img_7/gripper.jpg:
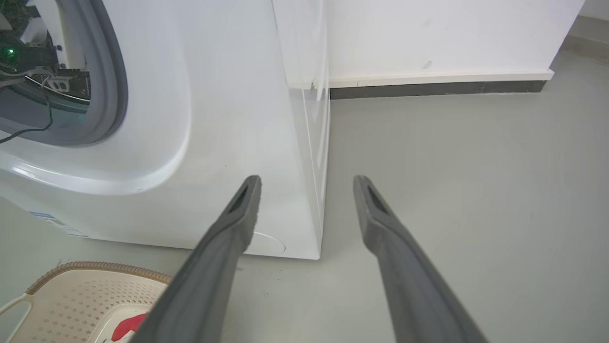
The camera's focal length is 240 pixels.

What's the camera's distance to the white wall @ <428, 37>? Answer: Roughly 0.653 meters from the viewpoint.
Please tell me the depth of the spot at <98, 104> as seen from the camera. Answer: 0.230 meters.
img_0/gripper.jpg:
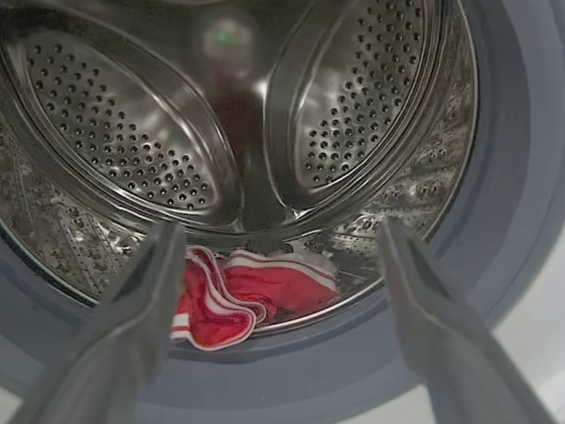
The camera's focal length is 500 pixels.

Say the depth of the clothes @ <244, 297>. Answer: 0.383 meters.
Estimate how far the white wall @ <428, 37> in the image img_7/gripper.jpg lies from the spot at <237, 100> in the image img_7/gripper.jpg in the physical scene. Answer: They're about 0.696 meters apart.
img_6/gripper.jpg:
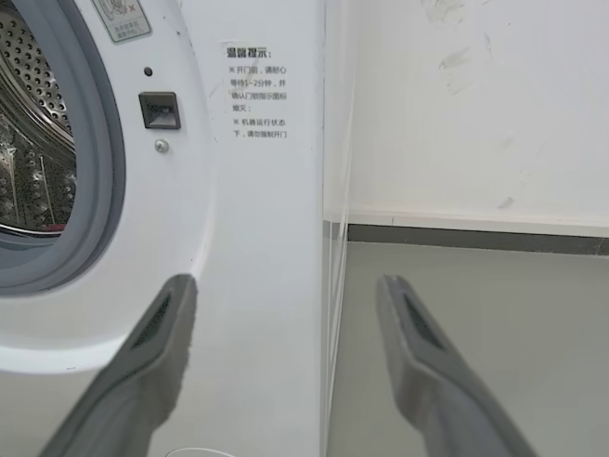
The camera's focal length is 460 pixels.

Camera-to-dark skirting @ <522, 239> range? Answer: 0.925 meters from the camera.
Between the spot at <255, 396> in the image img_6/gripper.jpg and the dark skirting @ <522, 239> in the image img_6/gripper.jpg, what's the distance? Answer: approx 0.728 meters
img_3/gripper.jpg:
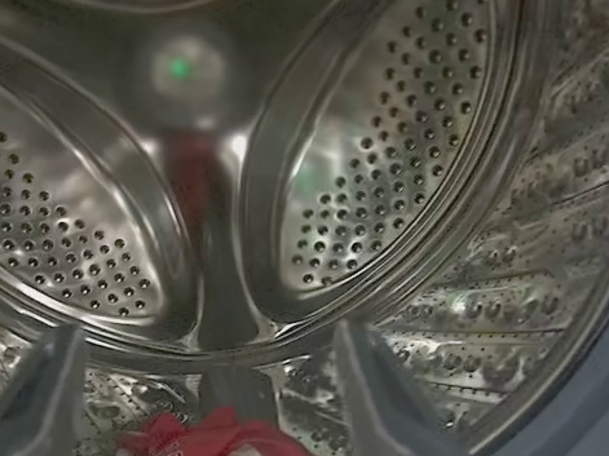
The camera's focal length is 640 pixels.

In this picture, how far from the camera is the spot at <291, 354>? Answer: Looks like 0.578 meters.
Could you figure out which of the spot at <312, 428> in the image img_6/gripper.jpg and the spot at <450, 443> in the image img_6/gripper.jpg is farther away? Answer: I think the spot at <312, 428> in the image img_6/gripper.jpg.
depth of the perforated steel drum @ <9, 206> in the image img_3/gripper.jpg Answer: About 0.519 meters from the camera.
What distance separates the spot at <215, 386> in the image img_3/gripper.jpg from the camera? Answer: The camera is 0.532 meters from the spot at <215, 386> in the image img_3/gripper.jpg.
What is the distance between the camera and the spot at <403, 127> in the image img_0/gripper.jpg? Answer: I'd estimate 0.621 meters.
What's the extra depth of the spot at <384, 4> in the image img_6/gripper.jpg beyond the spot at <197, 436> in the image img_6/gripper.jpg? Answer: Looks like 0.314 meters.
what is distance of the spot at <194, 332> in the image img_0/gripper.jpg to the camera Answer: 0.352 meters, roughly.
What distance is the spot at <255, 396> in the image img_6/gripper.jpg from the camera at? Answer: Around 0.384 meters.
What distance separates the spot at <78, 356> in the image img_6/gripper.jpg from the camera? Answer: 0.405 meters.
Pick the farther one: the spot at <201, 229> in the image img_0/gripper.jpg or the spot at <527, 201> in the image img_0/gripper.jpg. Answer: Farther: the spot at <201, 229> in the image img_0/gripper.jpg
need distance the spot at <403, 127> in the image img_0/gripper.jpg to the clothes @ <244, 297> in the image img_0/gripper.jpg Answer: 0.346 meters
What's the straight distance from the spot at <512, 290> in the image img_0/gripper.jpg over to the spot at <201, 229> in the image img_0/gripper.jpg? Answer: Just about 0.474 meters.
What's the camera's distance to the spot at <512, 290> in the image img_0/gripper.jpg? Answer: Maybe 0.269 meters.
